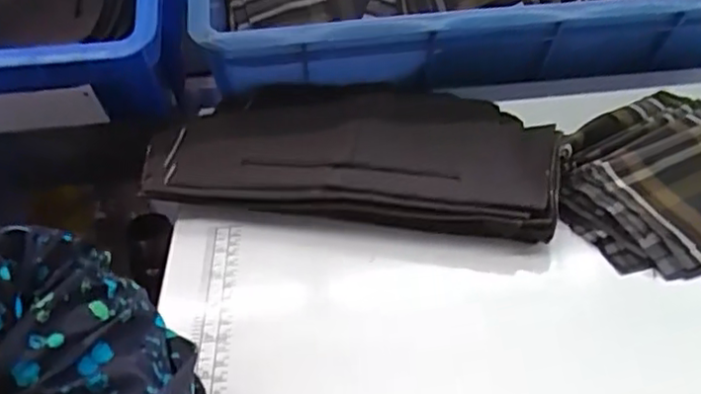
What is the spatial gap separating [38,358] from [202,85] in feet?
1.241

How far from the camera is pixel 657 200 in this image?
437 millimetres

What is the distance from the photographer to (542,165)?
0.459 metres

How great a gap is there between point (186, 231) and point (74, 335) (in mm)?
171

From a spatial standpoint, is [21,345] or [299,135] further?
[299,135]

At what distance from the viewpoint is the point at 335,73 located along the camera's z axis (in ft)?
1.932

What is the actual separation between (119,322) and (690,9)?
0.529m

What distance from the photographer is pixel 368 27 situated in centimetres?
53.7

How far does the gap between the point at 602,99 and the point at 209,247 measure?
363 millimetres

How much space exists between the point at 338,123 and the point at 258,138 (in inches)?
2.68

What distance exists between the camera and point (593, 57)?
0.606 m

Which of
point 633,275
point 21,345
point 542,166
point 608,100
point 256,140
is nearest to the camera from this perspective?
point 21,345

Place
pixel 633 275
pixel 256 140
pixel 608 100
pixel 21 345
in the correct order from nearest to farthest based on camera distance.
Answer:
1. pixel 21 345
2. pixel 633 275
3. pixel 256 140
4. pixel 608 100

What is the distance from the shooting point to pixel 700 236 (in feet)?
1.367

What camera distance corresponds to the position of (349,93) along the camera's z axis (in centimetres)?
56.5

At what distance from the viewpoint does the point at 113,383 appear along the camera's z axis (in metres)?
0.274

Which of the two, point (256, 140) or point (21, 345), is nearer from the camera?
point (21, 345)

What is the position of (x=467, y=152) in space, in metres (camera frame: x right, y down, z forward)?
(0.086, -0.033, 0.484)

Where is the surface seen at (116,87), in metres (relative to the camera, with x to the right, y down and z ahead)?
(-0.188, -0.089, 0.532)

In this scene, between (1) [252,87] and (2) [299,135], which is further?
(1) [252,87]

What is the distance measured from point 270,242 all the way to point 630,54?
39.6 centimetres

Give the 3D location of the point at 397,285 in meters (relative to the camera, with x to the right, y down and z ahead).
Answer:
(0.031, 0.058, 0.438)

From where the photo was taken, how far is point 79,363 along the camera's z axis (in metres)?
0.279
